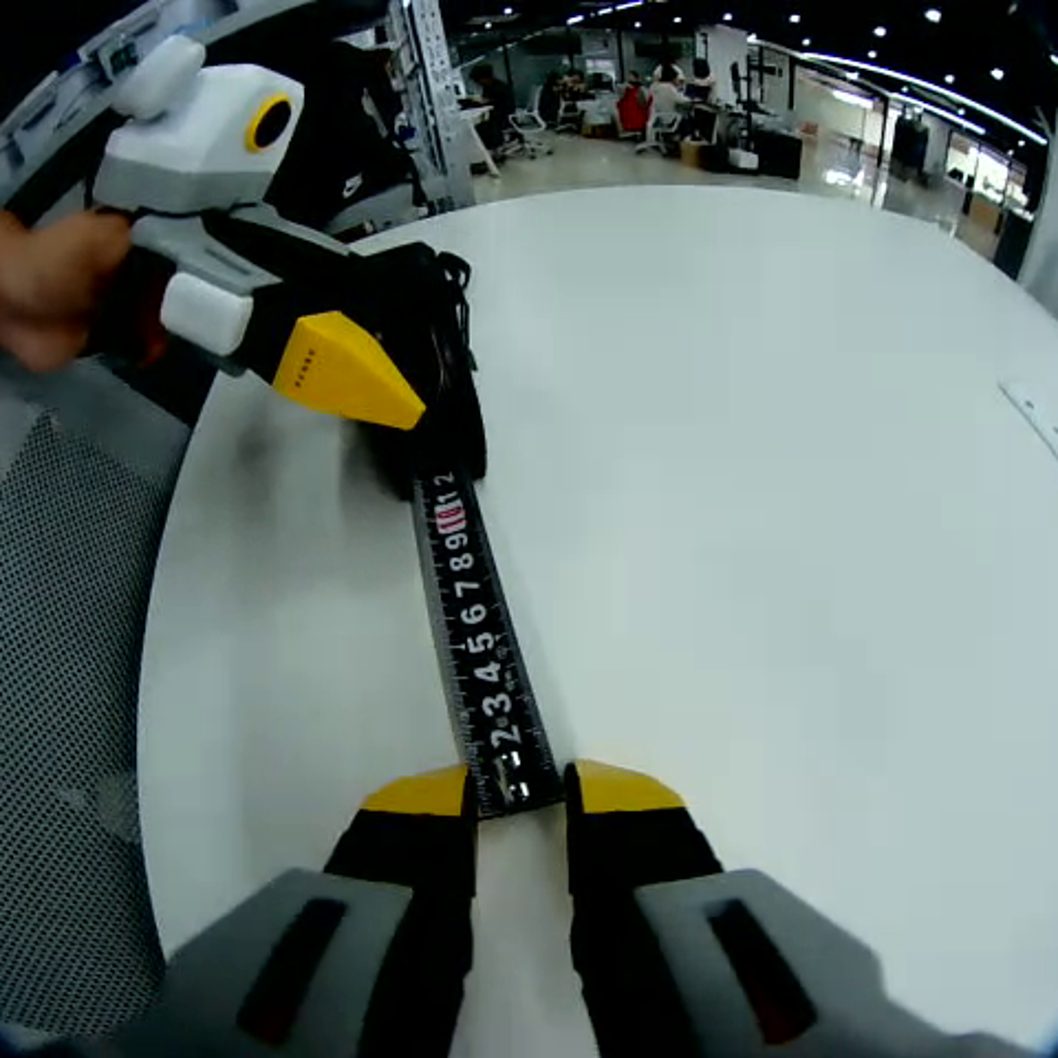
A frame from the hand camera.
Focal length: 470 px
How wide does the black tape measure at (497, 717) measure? Best guess: 2.3 centimetres.
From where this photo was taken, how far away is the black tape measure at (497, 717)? The depth is 12.3 centimetres.
